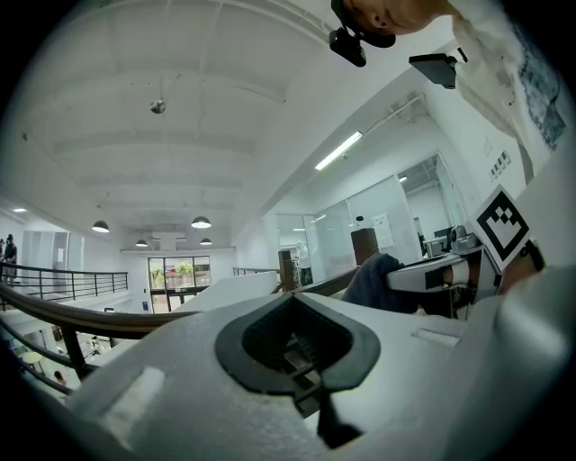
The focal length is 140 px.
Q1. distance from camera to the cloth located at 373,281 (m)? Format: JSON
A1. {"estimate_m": 0.156}

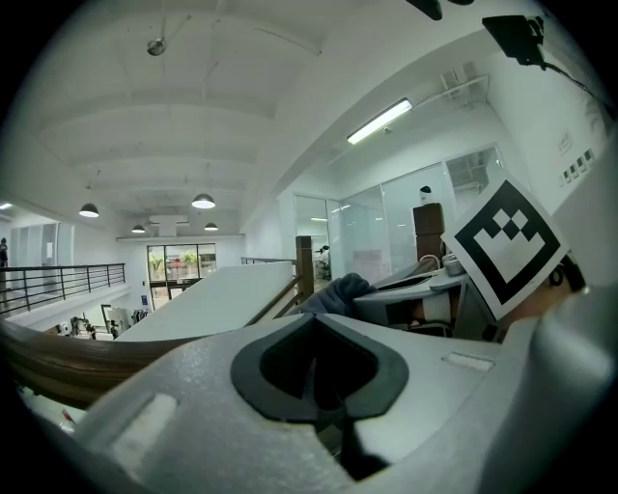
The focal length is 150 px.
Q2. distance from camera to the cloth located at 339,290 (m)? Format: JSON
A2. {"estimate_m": 0.177}

